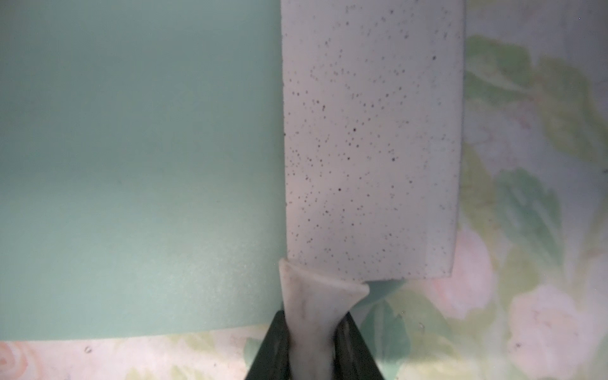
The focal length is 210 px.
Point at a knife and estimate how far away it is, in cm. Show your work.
Location: (371, 138)
Edge pixels: (285, 189), (457, 190)
Apparent size = √((457 − 285)² + (190 − 189)²) = 172 px
Physical size ≈ 6.8 cm
Depth = focal length × physical size / apparent size = 210 × 6.8 / 172 = 8.3 cm
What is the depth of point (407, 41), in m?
0.08
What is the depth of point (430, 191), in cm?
8.4
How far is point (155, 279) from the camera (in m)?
0.10
